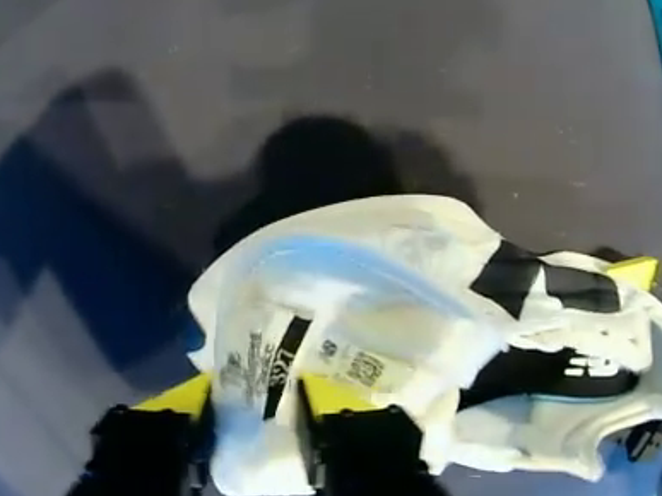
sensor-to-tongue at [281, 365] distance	11.2 cm
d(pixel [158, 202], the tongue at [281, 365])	10.9 cm
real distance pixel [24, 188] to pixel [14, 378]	14.0 cm
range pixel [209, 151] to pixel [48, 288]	12.8 cm
